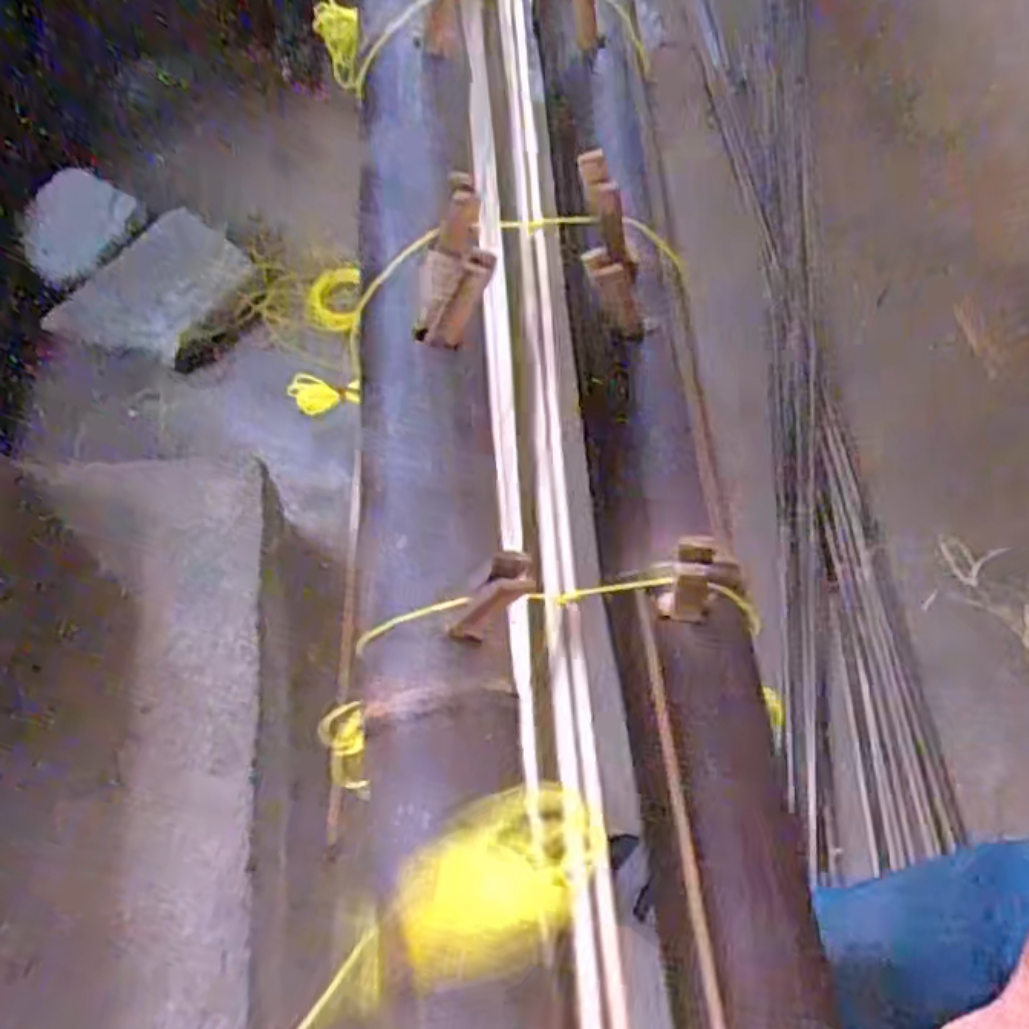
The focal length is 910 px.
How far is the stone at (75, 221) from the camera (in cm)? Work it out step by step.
Endpoints: (37, 274), (124, 191)
True size ≈ 18.7 cm
Size in pixels = sqrt((124 - 37)^2 + (274 - 191)^2) = 120 px
Depth = focal length * true size / size in pixels = 910 * 18.7 / 120 = 141.8 cm
